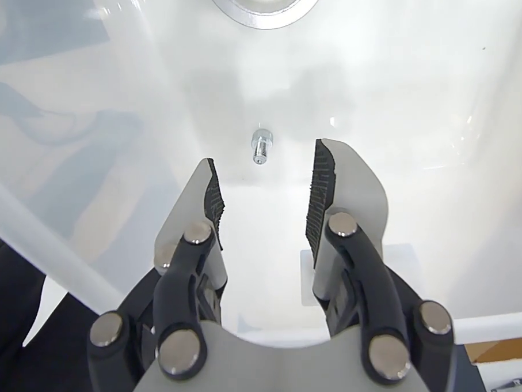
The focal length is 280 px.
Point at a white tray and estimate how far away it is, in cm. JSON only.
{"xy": [507, 60], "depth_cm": 13.4}
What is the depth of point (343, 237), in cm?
8.5
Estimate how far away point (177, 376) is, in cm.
5.3
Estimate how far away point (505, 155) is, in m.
0.179
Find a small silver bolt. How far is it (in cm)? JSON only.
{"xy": [260, 147], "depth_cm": 16.0}
